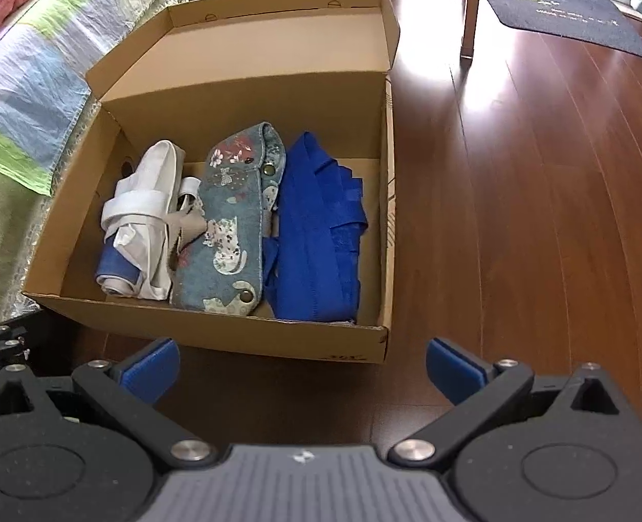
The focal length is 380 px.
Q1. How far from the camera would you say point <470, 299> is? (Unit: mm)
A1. 507 millimetres.

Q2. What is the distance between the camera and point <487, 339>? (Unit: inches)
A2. 18.9 inches.

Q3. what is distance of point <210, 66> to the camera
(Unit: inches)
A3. 14.3 inches.

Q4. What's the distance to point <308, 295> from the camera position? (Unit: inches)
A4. 13.0 inches.

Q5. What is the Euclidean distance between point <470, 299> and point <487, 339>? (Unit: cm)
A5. 6.1 centimetres.

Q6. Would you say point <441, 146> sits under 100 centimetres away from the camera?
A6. Yes.

